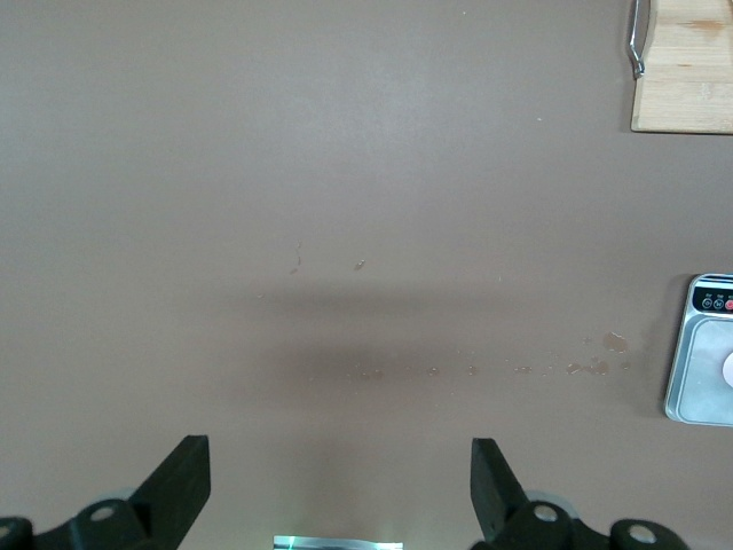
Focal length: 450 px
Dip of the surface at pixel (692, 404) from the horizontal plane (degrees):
6°
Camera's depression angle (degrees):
79°
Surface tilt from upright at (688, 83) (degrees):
89°
